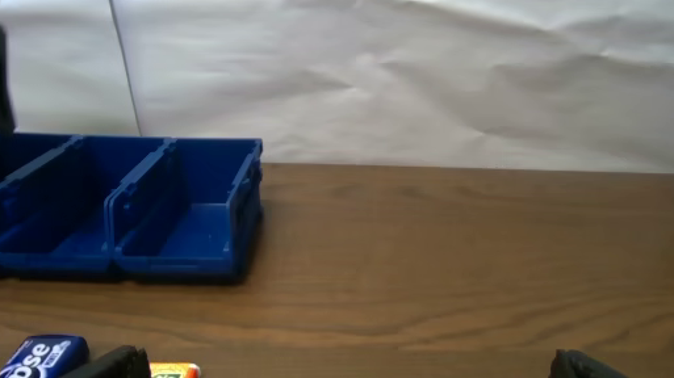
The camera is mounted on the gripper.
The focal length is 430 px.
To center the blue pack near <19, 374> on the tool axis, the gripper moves 205 mm left and 131 mm down.
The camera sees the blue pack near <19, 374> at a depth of 258 mm.
